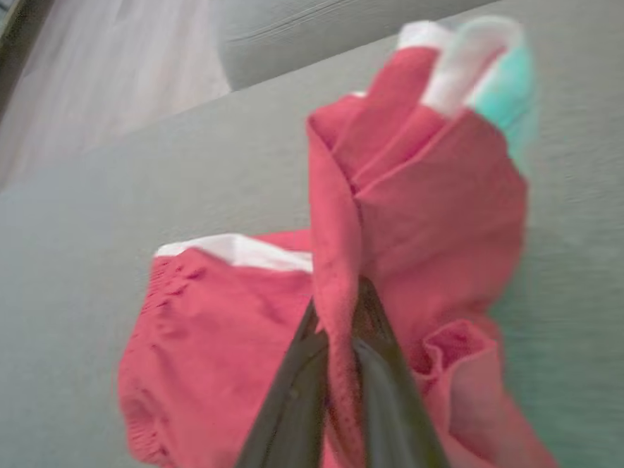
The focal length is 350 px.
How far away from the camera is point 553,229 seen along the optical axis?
0.15 metres

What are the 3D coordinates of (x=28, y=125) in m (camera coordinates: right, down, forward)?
(-1.209, -0.461, 1.571)

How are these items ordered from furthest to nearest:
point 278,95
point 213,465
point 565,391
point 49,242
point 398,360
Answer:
1. point 49,242
2. point 278,95
3. point 213,465
4. point 565,391
5. point 398,360

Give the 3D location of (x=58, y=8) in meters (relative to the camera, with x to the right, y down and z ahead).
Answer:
(-1.324, -1.184, 1.935)

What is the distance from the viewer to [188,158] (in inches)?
12.24

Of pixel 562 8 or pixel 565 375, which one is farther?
pixel 562 8

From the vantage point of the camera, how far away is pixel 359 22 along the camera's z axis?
1.197ft

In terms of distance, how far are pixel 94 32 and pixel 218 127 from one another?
1.70m

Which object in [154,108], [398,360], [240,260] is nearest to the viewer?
[398,360]

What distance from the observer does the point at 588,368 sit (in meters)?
0.13

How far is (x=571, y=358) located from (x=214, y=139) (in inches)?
11.35

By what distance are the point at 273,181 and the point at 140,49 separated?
4.432 ft

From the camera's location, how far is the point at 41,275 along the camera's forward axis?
0.36 metres

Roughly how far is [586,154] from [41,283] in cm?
45.0

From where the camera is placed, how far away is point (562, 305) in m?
0.14

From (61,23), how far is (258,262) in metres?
2.28

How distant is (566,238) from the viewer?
0.489 ft

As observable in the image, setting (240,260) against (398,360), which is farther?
(240,260)

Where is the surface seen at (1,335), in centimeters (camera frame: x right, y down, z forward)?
(-31.8, 10.4, 36.1)

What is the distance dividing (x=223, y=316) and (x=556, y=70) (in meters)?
0.22

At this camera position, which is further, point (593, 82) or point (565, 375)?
point (593, 82)

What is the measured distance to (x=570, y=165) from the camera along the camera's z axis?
0.16 meters

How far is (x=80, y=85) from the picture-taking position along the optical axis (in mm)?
1444
